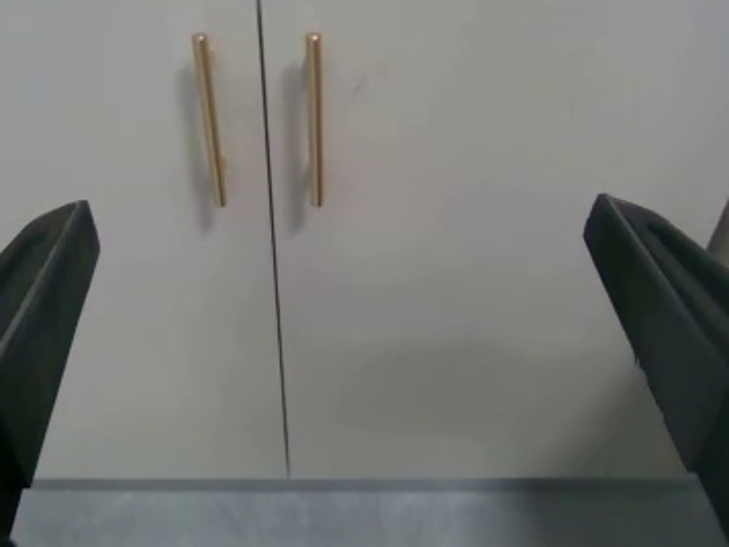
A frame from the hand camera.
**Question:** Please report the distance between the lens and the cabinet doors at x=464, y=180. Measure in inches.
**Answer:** 22.9

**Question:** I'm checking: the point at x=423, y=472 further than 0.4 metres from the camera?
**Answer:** yes

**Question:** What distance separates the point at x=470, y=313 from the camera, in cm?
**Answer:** 69.1

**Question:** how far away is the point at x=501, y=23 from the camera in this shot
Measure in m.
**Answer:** 0.489

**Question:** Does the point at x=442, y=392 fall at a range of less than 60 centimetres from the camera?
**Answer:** no

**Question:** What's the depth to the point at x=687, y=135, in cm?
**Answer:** 57.5

